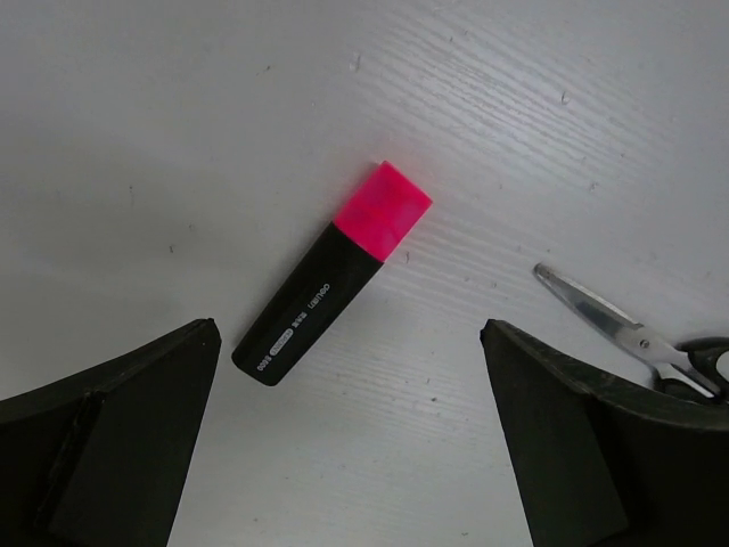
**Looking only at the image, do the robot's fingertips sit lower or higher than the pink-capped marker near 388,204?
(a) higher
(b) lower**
(b)

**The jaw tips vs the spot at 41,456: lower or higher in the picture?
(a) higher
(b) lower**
(a)

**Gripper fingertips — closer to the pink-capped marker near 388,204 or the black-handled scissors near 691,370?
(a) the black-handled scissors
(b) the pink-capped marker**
(b)

